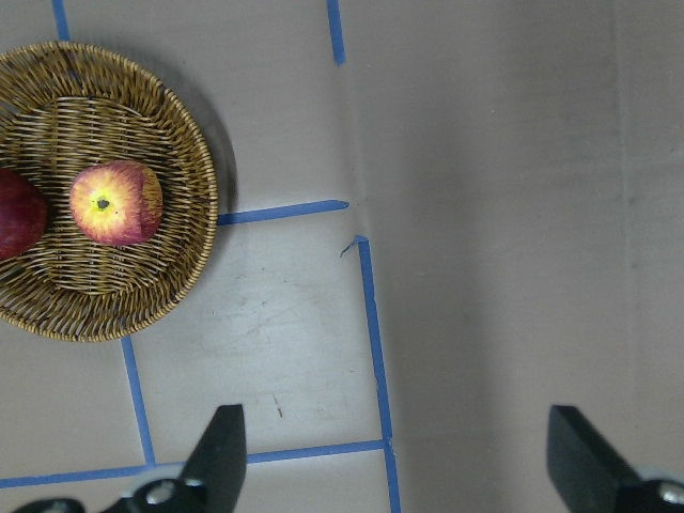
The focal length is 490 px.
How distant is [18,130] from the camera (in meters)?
0.428

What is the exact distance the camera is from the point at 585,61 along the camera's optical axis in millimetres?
425

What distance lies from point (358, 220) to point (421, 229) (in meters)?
0.058

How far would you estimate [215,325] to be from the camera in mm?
463

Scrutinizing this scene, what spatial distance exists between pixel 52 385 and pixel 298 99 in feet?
1.173

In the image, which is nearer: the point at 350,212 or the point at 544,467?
the point at 350,212

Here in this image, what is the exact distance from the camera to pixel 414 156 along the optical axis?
43.8 cm

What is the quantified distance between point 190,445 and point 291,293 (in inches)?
7.15

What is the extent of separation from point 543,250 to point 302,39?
0.931ft

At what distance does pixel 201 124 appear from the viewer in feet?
1.434

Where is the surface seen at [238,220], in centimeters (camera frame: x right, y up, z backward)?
(-9.8, 3.2, -44.9)

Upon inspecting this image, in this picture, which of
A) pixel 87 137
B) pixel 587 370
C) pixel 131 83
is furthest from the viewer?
pixel 587 370

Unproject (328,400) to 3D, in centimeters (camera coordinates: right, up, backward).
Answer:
(-1.7, -13.8, -47.2)

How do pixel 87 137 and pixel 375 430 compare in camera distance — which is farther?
pixel 375 430

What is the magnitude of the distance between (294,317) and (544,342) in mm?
234

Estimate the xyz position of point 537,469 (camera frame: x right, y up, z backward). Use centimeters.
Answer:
(18.5, -20.8, -47.9)

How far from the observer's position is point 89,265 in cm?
44.9

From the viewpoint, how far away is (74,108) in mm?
428

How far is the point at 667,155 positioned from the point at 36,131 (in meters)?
0.555

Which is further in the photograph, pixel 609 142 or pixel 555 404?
pixel 555 404

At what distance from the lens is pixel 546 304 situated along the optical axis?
45.6 cm

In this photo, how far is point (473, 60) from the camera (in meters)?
0.426

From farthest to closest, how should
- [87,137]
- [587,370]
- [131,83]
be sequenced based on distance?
1. [587,370]
2. [87,137]
3. [131,83]
